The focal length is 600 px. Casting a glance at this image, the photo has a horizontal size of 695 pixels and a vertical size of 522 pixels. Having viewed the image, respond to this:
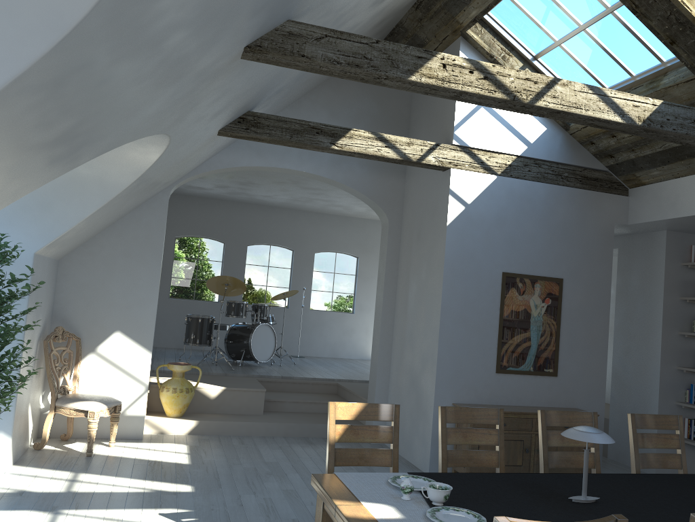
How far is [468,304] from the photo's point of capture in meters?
6.16

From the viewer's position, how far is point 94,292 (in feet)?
20.8

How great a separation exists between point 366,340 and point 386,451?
29.0ft

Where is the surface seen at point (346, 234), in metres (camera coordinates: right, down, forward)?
(-0.02, -0.54, 12.55)

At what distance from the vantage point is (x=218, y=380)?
7.88 m

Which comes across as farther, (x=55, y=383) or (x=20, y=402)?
(x=55, y=383)

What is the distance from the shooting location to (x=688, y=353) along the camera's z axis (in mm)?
6919

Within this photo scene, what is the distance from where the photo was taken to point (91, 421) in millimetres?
5585

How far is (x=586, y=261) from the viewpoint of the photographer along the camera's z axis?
659 cm

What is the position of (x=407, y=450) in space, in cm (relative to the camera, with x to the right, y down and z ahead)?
(65, 205, 650)

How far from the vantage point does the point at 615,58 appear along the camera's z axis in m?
5.69

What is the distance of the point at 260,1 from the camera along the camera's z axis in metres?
3.09

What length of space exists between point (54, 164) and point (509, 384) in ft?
15.7

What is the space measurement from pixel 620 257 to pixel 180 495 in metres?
5.85

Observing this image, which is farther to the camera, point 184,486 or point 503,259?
point 503,259

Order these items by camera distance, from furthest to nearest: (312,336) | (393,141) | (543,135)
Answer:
(312,336) > (543,135) > (393,141)

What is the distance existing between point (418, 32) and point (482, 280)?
283 centimetres

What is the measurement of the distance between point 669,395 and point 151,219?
20.1 feet

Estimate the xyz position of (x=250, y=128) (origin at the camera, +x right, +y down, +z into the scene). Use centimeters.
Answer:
(-90, -123, 563)

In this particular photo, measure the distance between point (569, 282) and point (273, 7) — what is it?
4.55 meters

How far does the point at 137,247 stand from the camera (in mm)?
6482

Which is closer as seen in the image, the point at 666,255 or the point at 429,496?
the point at 429,496

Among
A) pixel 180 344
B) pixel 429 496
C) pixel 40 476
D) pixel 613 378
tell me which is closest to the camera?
pixel 429 496
